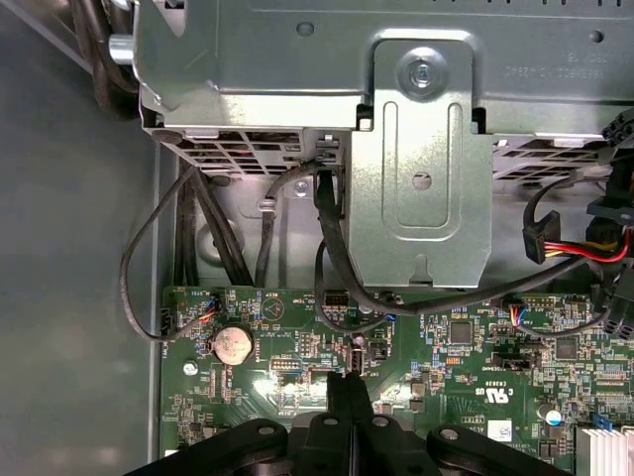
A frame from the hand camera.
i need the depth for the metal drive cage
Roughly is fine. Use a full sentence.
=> From where the picture was taken, the metal drive cage is about 134 mm away.
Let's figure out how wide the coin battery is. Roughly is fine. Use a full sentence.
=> The span of the coin battery from edge to edge is 20 mm.
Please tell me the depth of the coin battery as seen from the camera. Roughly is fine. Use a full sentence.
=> The coin battery has a depth from the camera of 209 mm.
